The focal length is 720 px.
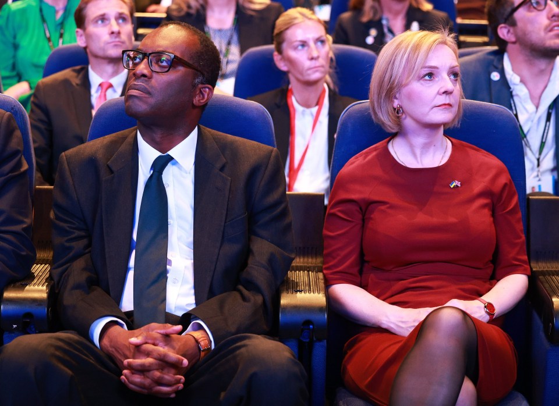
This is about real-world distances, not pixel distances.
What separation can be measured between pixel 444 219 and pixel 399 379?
0.55 meters

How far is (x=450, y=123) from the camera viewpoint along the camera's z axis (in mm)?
2230

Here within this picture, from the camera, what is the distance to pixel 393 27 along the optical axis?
3.78 meters

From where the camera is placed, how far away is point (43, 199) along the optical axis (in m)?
2.32

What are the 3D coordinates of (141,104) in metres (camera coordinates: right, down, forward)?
(-0.38, -0.28, 2.03)

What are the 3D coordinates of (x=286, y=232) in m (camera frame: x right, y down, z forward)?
(0.02, 0.08, 2.03)

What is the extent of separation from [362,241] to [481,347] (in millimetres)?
494

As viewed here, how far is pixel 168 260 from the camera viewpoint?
199 centimetres

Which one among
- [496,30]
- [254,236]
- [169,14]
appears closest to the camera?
[254,236]

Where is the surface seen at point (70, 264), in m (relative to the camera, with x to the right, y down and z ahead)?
(-0.57, 0.17, 1.97)

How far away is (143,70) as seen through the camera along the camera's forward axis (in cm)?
204

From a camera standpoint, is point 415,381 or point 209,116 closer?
point 415,381

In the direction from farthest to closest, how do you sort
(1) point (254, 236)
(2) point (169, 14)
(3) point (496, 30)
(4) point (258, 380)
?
1. (2) point (169, 14)
2. (3) point (496, 30)
3. (1) point (254, 236)
4. (4) point (258, 380)

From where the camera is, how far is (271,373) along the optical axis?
1.68m

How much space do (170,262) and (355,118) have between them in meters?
0.74

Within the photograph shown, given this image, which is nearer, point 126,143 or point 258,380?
point 258,380

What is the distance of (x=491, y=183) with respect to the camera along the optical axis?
2.13 meters

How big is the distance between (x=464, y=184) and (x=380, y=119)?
0.32m

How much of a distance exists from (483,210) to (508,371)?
0.48 metres

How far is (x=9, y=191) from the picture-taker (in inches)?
80.4

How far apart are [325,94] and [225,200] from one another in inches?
53.8

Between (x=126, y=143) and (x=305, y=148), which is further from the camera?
(x=305, y=148)

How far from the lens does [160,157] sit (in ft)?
6.67
